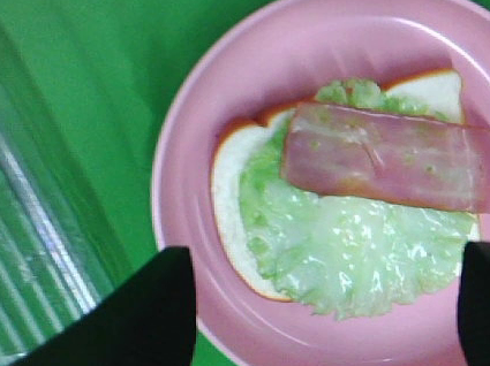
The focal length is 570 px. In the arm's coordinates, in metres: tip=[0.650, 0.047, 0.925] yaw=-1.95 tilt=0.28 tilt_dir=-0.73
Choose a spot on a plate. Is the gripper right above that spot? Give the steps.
Plate: at (385, 30)
Spot straight below the gripper: (288, 167)
Error right in the image: about 0.048 m
Error up in the image: about 0.068 m
Image right, in the arm's axes = (cos(yaw), sin(yaw)) = (cos(-1.95), sin(-1.95)) = (-0.370, -0.929)
Image up, in the arm's axes = (-sin(yaw), cos(yaw)) = (0.929, -0.370)
Move = error right * image right + error up * image up = 0.048 * (-0.370, -0.929) + 0.068 * (0.929, -0.370) = (0.045, -0.070) m
New position = tip + move = (0.650, 0.047) + (0.045, -0.070) = (0.695, -0.023) m
Distance to move = sqrt(0.045^2 + (-0.070)^2) = 0.083 m
Lined up (within 0.02 m)? 0.083 >= 0.02, so no
